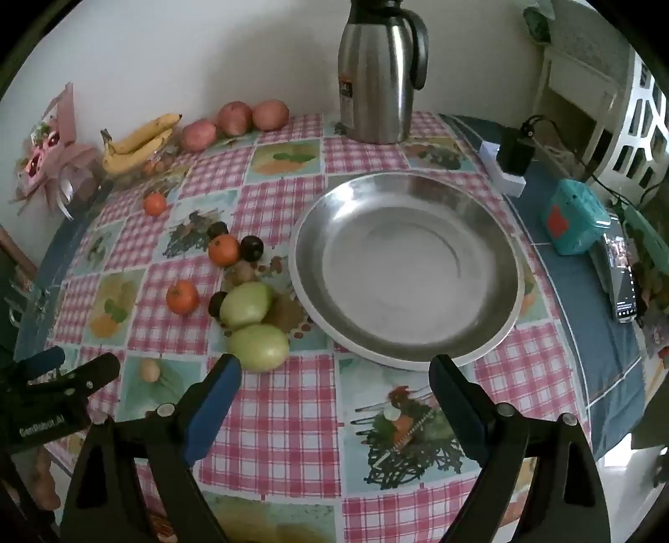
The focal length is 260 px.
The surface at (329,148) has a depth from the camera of 369 mm.
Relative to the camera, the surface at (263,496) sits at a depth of 145 mm.
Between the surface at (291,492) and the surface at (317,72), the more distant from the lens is the surface at (317,72).
